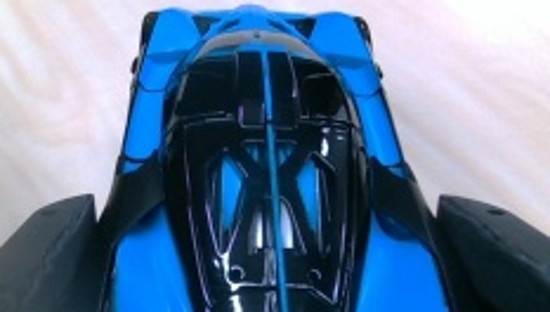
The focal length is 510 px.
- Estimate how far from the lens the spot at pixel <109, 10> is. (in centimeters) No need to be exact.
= 26
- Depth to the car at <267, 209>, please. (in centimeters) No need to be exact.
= 8
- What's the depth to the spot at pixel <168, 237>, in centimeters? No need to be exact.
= 8
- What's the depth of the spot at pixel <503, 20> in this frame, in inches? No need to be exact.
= 10
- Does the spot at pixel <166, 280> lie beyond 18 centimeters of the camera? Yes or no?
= No
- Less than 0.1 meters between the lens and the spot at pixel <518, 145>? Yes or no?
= No
